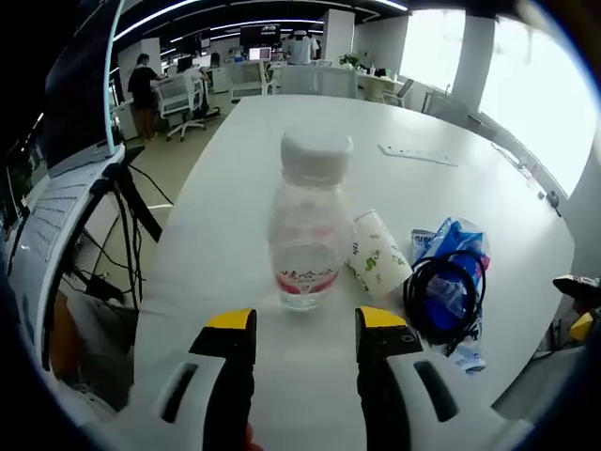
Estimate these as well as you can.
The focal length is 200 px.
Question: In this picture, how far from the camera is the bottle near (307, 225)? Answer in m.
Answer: about 0.099 m

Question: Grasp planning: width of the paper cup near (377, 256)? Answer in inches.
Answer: about 2.0 in

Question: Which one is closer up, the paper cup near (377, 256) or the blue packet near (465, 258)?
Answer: the paper cup

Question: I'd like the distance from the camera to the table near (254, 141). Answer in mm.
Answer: about 444 mm

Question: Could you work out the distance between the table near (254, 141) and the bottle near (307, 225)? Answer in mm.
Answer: about 421 mm

